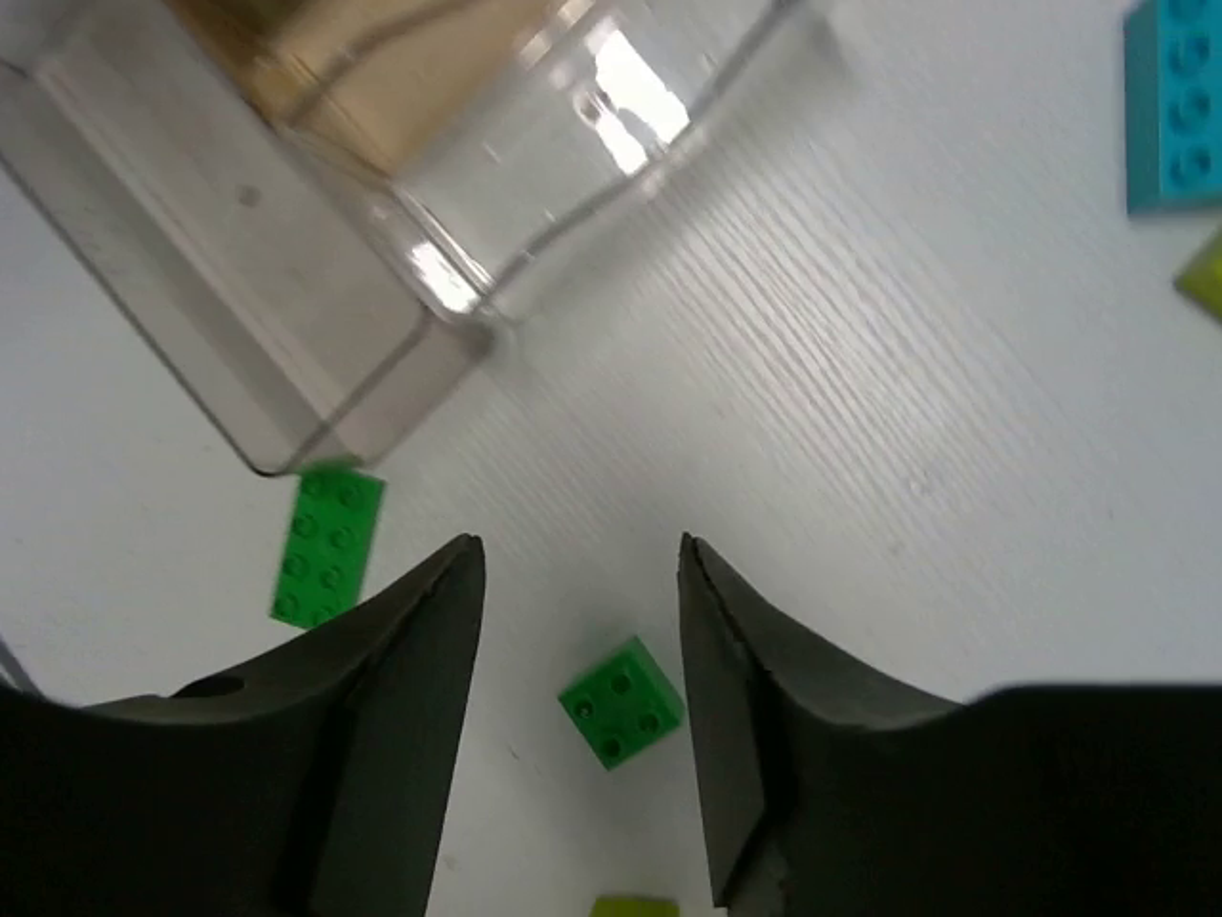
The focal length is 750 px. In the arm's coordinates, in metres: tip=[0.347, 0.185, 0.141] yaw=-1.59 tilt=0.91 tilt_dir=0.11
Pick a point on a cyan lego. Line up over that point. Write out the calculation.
Cyan lego: at (1173, 37)
Where the gripper would land: (648, 519)
Error right in the picture ≈ 0.155 m
Error up in the picture ≈ 0.146 m
Picture right, in the arm's axes = (cos(yaw), sin(yaw)) = (cos(-1.59), sin(-1.59)) = (-0.019, -1.000)
Picture up, in the arm's axes = (-sin(yaw), cos(yaw)) = (1.000, -0.019)
Move = error right × picture right + error up × picture up = 0.155 × (-0.019, -1.000) + 0.146 × (1.000, -0.019) = (0.143, -0.158) m
Goal = tip + move = (0.347, 0.185) + (0.143, -0.158) = (0.490, 0.027) m
Length of the move = √(0.143² + (-0.158)²) = 0.213 m
Lined up before moving (within 0.02 m)? 0.213 ≥ 0.02, so no
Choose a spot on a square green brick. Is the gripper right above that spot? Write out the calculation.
Square green brick: at (621, 705)
Where the gripper would land: (648, 519)
Error right in the picture ≈ -0.007 m
Error up in the picture ≈ -0.063 m
Picture right, in the arm's axes = (cos(yaw), sin(yaw)) = (cos(-1.59), sin(-1.59)) = (-0.019, -1.000)
Picture up, in the arm's axes = (-sin(yaw), cos(yaw)) = (1.000, -0.019)
Move = error right × picture right + error up × picture up = -0.007 × (-0.019, -1.000) + (-0.063) × (1.000, -0.019) = (-0.063, 0.008) m
Goal = tip + move = (0.347, 0.185) + (-0.063, 0.008) = (0.284, 0.193) m
Length of the move = √((-0.063)² + 0.008²) = 0.064 m
Lined up (within 0.02 m)? 0.064 ≥ 0.02, so no
